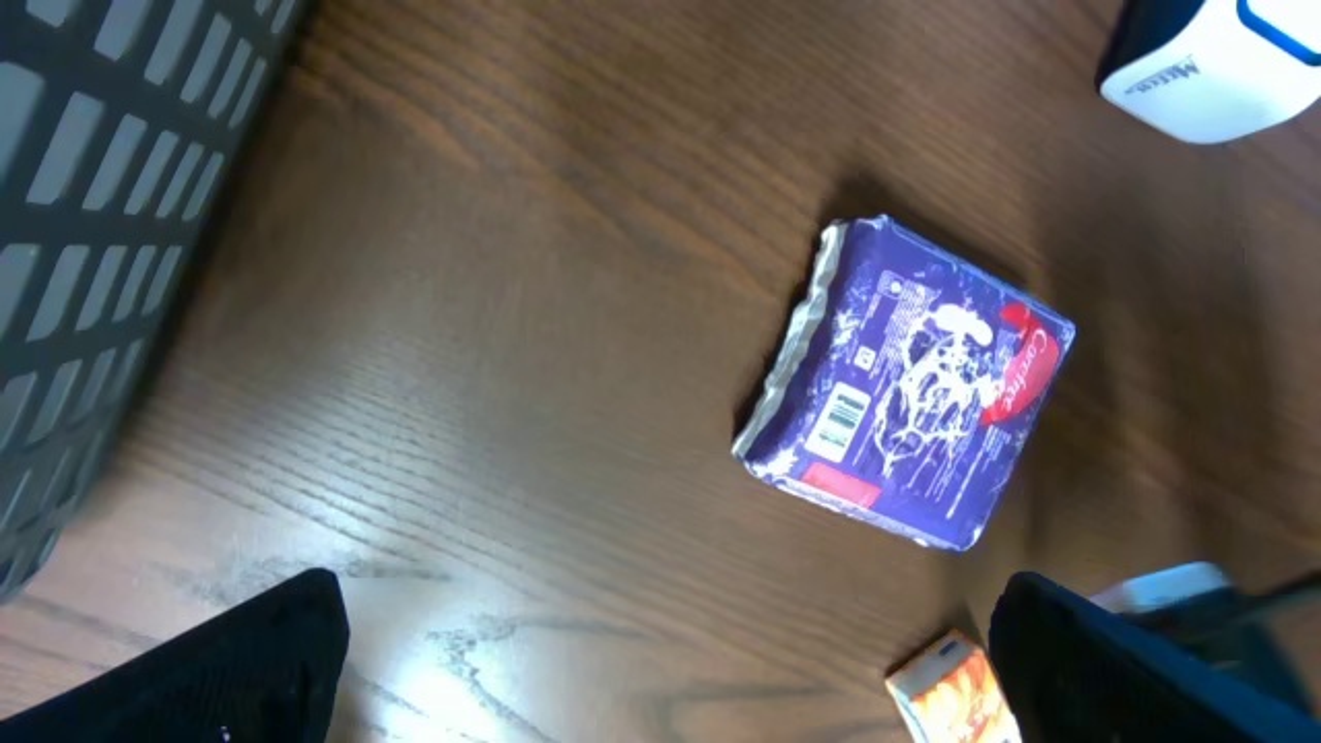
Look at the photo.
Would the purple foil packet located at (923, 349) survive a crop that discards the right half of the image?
no
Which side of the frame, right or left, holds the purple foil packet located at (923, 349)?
right
